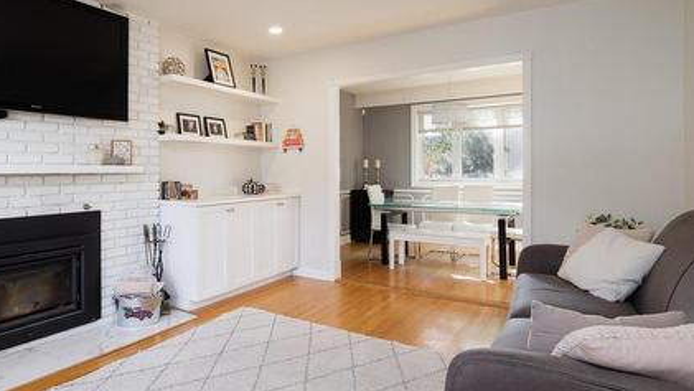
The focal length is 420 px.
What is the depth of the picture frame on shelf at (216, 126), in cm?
441.8
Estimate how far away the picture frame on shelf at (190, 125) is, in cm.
414.1
